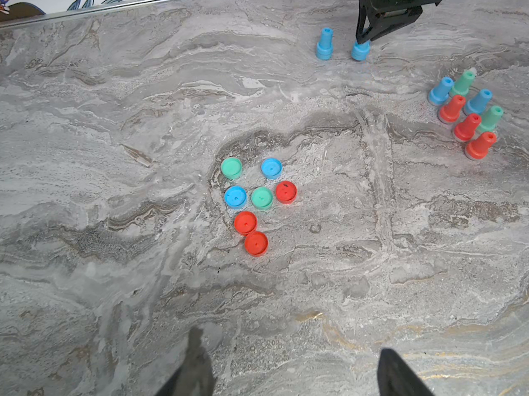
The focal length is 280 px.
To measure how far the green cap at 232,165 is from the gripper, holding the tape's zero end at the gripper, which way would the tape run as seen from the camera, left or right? left
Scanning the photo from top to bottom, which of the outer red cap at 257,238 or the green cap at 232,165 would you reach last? the outer red cap
